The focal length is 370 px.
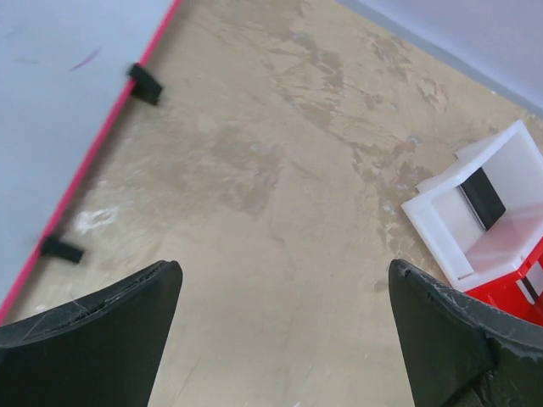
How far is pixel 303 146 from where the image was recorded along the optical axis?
1.287ft

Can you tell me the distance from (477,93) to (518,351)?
0.557m

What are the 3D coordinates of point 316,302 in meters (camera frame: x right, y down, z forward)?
(0.045, 0.098, 0.360)

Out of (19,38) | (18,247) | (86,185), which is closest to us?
(19,38)

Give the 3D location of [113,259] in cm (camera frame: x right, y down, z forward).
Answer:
(-12.9, 4.6, 30.8)

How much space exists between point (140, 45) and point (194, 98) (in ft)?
0.218

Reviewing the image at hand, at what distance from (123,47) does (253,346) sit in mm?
276

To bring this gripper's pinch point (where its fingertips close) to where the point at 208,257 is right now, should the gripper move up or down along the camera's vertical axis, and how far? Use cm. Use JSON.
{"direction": "down", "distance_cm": 2.2}

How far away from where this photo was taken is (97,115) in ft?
0.961

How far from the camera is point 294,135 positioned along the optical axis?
0.391 meters

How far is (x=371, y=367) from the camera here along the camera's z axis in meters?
0.365

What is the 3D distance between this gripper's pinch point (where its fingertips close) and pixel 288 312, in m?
0.215

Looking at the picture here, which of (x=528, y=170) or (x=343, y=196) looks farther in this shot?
(x=528, y=170)

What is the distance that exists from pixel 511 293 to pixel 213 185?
404 mm

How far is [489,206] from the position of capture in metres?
0.465

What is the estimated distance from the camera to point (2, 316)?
258 millimetres

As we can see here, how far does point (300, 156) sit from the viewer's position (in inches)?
15.29

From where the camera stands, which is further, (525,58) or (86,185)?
(525,58)

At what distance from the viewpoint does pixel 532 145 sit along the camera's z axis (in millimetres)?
409

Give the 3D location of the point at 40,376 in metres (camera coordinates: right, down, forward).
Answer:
(-0.044, 0.033, 0.072)

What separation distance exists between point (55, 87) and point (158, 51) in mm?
124

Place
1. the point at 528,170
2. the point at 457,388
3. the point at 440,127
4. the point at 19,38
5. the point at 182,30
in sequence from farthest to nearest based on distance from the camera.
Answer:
the point at 440,127 → the point at 528,170 → the point at 182,30 → the point at 19,38 → the point at 457,388

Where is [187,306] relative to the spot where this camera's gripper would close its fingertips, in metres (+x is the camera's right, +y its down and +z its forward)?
(-0.076, 0.063, 0.172)

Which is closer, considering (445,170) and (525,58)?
(445,170)

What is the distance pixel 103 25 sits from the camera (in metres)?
0.286

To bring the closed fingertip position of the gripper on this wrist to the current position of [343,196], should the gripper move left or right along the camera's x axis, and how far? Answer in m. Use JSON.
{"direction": "right", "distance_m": 0.074}
